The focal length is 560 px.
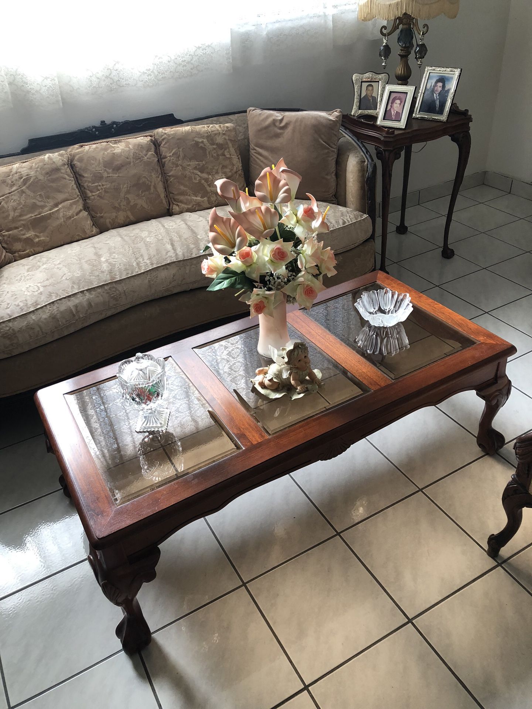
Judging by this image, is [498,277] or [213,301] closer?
[213,301]

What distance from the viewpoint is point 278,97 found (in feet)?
9.70

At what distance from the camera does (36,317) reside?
1879 millimetres

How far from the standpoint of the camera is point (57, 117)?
8.16ft

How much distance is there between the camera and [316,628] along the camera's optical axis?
138 centimetres

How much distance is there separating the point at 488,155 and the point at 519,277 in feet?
4.76

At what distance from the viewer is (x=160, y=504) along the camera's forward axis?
1204 mm

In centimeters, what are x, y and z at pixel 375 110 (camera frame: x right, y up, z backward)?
(54, 119, -271)

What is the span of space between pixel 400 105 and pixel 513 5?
1414 mm

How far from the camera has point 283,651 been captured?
1.34 m

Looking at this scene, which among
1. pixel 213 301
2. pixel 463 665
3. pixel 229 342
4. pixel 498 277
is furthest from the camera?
pixel 498 277

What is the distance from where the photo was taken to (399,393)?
4.76 feet

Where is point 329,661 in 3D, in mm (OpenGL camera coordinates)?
(151, -728, -1314)

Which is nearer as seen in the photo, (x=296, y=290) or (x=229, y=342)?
(x=296, y=290)

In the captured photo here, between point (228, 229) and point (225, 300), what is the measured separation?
856mm

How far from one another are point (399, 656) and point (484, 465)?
704mm

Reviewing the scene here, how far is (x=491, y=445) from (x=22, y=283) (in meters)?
1.70

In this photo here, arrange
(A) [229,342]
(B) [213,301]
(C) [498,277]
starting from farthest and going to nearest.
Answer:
(C) [498,277]
(B) [213,301]
(A) [229,342]

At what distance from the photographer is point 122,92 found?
101 inches

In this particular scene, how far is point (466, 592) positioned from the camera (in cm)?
144

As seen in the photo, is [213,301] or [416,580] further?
[213,301]

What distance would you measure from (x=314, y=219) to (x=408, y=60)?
1930mm

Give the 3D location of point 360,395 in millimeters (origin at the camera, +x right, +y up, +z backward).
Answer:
(248, -108, -1461)
